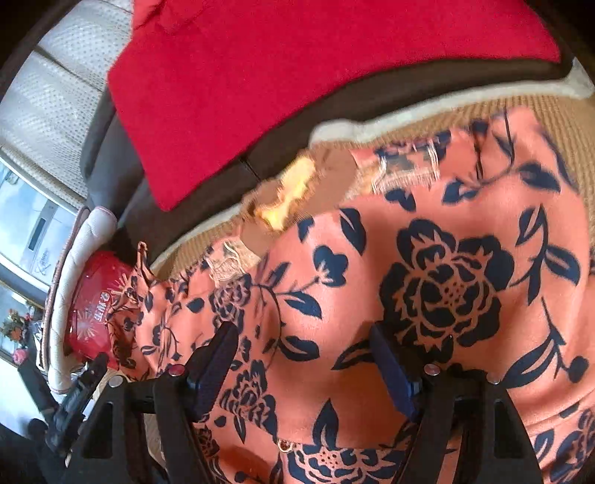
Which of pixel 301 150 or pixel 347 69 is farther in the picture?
pixel 301 150

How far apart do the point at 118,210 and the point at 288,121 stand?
63.4 cm

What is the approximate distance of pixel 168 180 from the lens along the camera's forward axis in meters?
0.42

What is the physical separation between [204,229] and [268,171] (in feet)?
0.54

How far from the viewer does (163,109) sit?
333 mm

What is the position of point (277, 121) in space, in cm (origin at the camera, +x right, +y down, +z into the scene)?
(-3.6, -21.6, 31.0)

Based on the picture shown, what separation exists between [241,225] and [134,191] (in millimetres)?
462

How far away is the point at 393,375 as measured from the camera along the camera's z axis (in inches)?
3.25

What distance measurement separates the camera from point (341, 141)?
25.0 cm

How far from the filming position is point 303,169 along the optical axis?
23.5 centimetres

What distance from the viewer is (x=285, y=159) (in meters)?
0.36

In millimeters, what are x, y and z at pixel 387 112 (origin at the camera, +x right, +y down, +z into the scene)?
(124, -214, 264)

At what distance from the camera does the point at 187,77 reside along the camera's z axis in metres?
0.29

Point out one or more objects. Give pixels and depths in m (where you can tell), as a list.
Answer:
- matt fuzzy red cloth [290,63]: 0.246 m
- garment [439,283]

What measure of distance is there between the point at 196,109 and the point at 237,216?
22.9 centimetres

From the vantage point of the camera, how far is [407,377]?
7.2 centimetres

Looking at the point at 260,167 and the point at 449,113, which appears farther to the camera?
the point at 260,167
